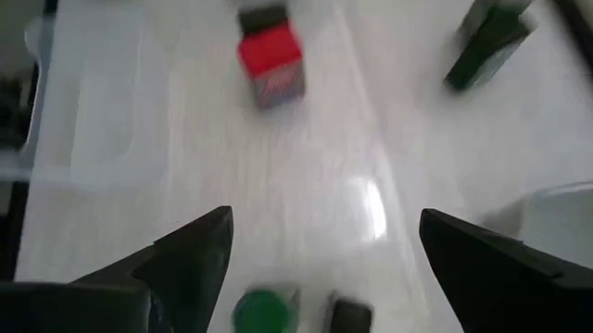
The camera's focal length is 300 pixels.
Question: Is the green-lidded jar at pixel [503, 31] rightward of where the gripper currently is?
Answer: Yep.

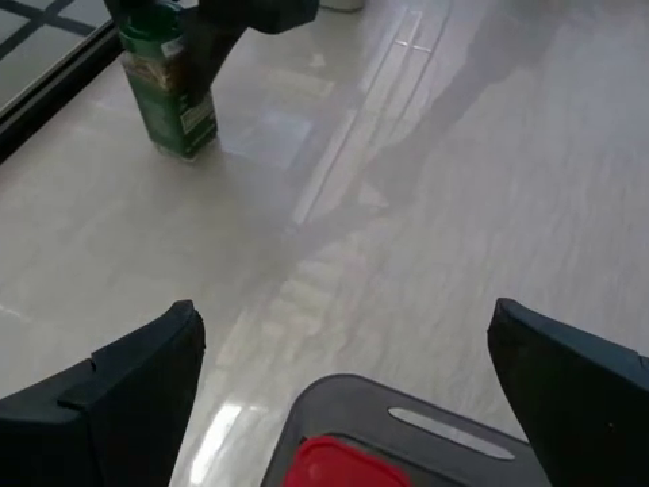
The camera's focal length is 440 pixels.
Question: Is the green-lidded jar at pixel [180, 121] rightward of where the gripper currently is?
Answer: Nope.

